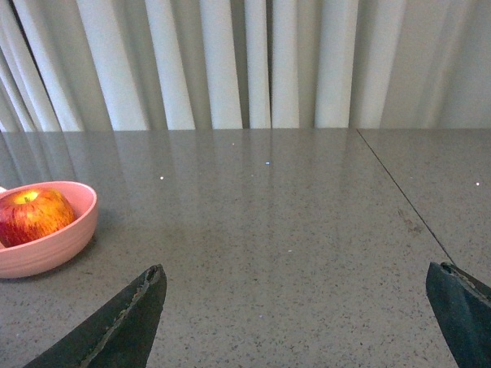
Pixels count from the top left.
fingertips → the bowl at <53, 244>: 29.1 centimeters
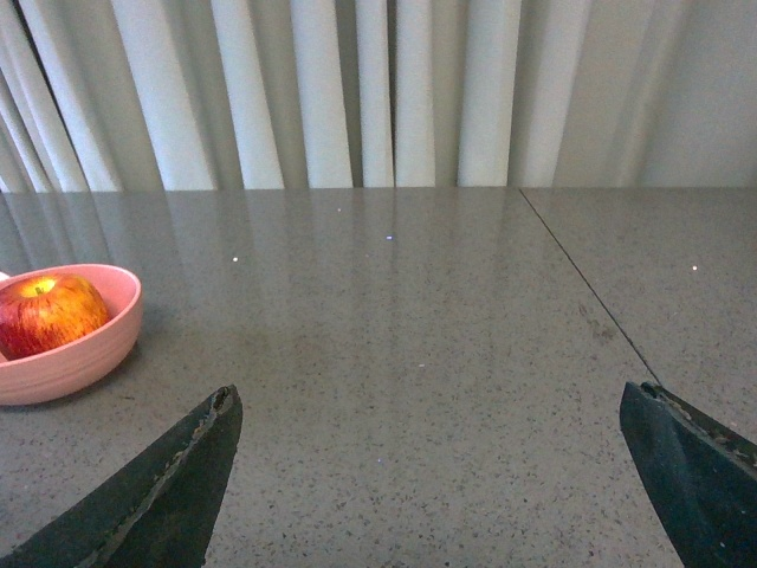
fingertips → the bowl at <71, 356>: 29.0 centimeters
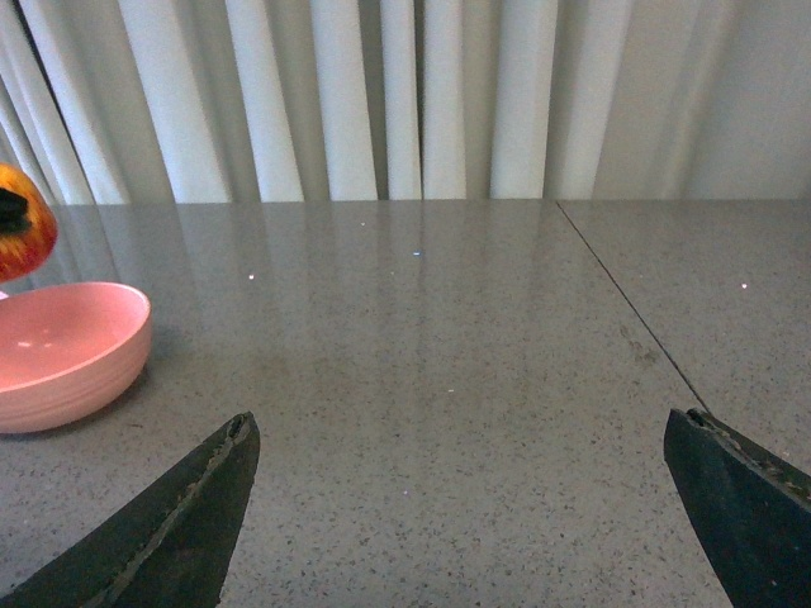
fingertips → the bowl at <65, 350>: 39.3 centimeters
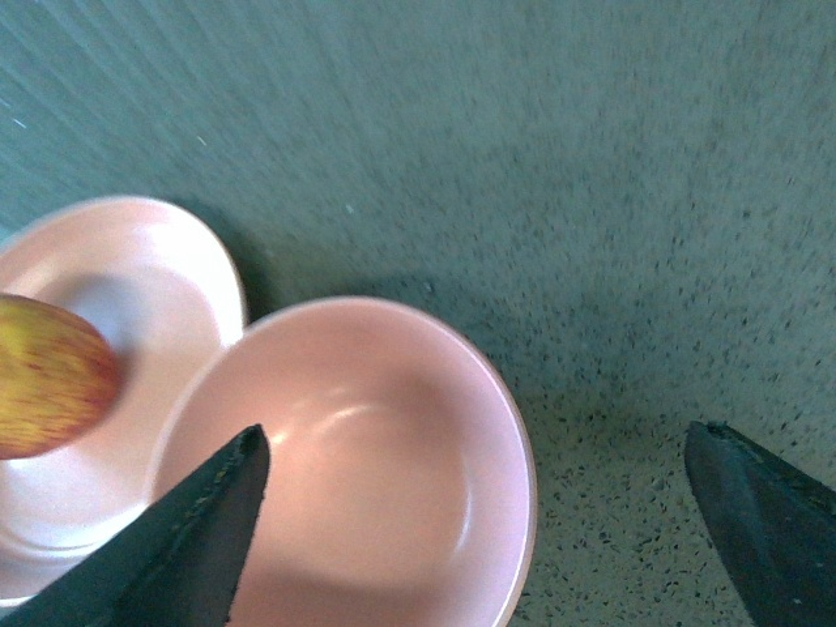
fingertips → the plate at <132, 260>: 27.1 centimeters
